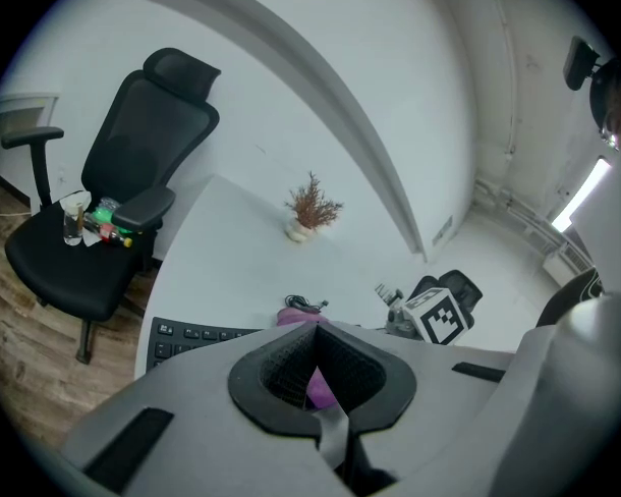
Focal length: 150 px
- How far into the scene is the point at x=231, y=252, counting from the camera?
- 323 millimeters
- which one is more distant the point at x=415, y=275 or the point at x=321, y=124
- the point at x=415, y=275
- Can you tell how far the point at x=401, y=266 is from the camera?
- 2400 millimeters
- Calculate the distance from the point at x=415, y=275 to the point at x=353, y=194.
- 2781 millimeters
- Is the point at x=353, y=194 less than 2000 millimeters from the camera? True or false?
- true
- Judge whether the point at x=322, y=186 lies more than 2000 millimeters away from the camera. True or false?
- false
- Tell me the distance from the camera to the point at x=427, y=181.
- 1166 millimeters
